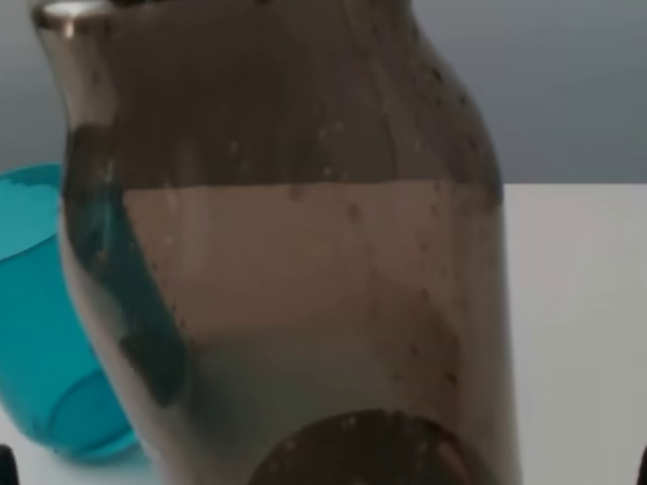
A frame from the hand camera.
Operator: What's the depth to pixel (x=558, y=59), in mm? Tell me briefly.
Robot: The camera is separated from pixel (x=558, y=59) by 476 millimeters.
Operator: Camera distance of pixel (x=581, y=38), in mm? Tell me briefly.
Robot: In this image, the depth of pixel (x=581, y=38) is roughly 465 millimeters.
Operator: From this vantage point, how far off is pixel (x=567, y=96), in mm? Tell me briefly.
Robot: The distance from the camera to pixel (x=567, y=96) is 489 millimeters.
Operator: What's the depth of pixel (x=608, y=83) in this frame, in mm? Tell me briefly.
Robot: In this image, the depth of pixel (x=608, y=83) is roughly 477 millimeters.
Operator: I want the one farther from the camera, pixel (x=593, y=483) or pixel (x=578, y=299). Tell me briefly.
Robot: Of pixel (x=593, y=483) and pixel (x=578, y=299), the more distant from the viewpoint is pixel (x=578, y=299).
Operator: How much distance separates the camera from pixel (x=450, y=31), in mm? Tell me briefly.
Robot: Pixel (x=450, y=31) appears at a camera distance of 481 millimeters.
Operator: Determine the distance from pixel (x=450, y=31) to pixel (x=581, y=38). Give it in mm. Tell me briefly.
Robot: Between pixel (x=450, y=31) and pixel (x=581, y=38), the distance is 74 millimeters.
